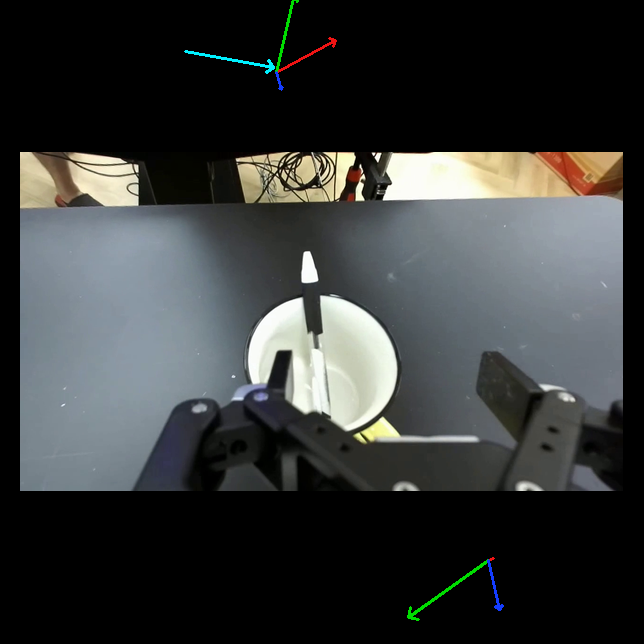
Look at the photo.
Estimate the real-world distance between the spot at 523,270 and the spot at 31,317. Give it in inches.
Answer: 19.4 inches.
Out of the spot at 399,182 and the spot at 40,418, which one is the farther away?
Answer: The spot at 399,182.
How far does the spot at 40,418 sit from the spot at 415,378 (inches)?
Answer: 11.4 inches.
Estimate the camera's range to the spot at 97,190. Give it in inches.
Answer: 51.6 inches.
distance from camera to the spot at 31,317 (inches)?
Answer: 11.1 inches.
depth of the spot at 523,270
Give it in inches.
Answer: 16.0 inches.
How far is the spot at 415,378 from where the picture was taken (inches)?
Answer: 12.1 inches.
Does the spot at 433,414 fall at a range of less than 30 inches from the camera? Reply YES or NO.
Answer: YES.
